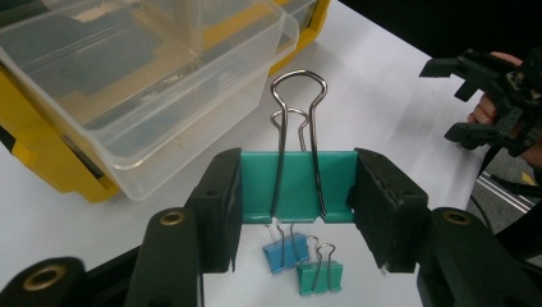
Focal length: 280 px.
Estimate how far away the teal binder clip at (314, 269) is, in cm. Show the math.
True size ≈ 4.2 cm
Endpoints: (298, 271), (341, 266)
Apparent size = √((341 − 298)² + (271 − 266)²) = 43 px
Depth = focal length × true size / apparent size = 280 × 4.2 / 43 = 27.3 cm
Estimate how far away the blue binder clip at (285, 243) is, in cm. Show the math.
True size ≈ 4.4 cm
Endpoints: (263, 252), (305, 237)
Apparent size = √((305 − 263)² + (252 − 237)²) = 45 px
Depth = focal length × true size / apparent size = 280 × 4.4 / 45 = 27.4 cm
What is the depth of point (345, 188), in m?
0.091
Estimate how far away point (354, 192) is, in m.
0.090
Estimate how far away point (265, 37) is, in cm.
13.9
